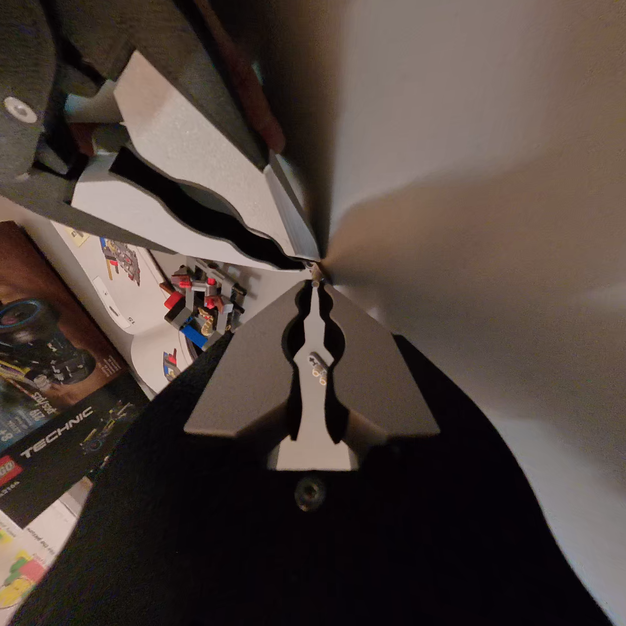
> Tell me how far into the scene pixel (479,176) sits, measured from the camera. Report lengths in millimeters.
106 mm
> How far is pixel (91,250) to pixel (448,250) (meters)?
0.291 m
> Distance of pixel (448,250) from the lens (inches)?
4.8 in
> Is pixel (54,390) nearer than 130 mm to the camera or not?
no
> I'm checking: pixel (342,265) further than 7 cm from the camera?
yes
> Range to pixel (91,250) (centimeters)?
24.0 cm
